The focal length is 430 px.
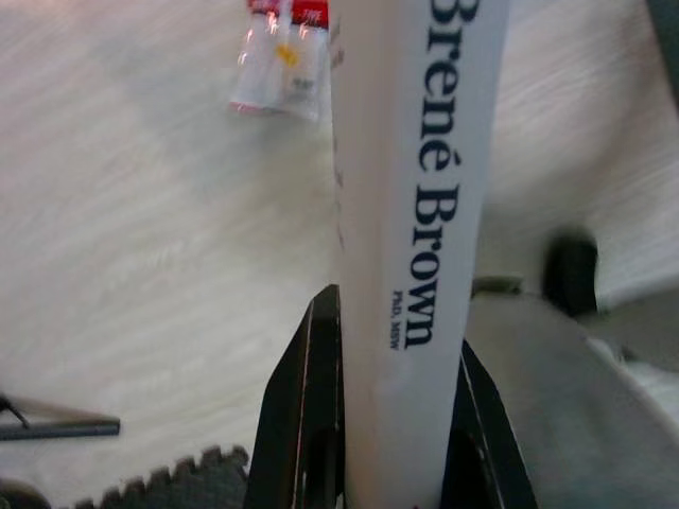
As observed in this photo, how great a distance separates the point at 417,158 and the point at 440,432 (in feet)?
0.126

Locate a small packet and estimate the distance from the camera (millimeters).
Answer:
(277,59), 609 millimeters

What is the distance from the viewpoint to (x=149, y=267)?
0.687m

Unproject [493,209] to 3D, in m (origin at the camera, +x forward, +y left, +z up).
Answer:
(0.602, -0.209, 0.062)

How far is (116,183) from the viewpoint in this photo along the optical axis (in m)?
0.672

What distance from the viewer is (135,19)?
0.632 m

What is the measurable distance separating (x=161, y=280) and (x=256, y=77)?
1.131ft

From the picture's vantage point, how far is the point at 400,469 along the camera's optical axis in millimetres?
62

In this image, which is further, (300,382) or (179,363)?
(179,363)

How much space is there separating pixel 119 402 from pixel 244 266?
0.335 metres

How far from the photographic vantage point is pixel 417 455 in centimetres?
6.1

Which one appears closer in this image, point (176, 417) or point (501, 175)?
point (501, 175)

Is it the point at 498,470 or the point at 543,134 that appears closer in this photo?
the point at 498,470

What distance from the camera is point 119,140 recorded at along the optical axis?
2.173ft

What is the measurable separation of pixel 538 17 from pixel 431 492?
2.156 feet

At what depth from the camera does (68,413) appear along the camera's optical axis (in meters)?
0.744

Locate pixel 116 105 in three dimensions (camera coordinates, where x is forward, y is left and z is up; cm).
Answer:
(65.5, 34.7, 22.7)

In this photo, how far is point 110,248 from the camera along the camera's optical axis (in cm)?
69.0
